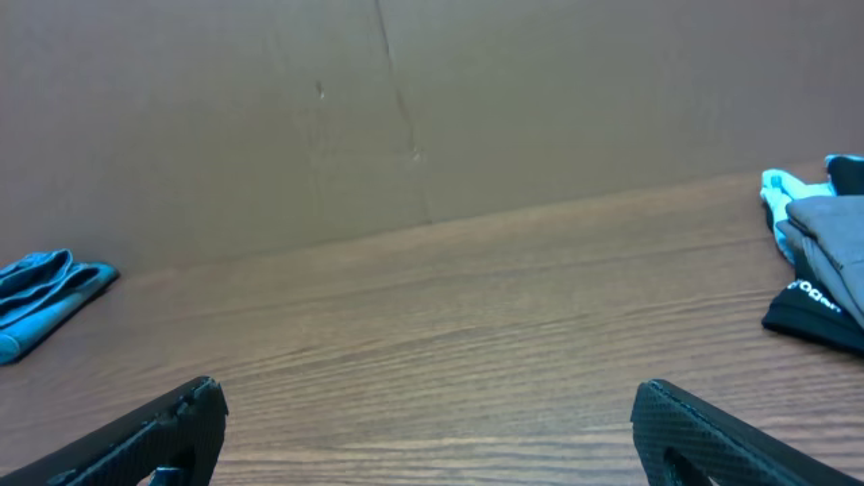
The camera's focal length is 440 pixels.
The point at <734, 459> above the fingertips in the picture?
No
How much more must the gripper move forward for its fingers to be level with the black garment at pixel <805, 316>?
18.1 centimeters
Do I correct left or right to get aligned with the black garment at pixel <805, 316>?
Right
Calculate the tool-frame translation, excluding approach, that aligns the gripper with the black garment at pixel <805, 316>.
Right: 25.9 centimeters, down: 10.0 centimeters
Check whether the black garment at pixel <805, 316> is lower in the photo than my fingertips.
No
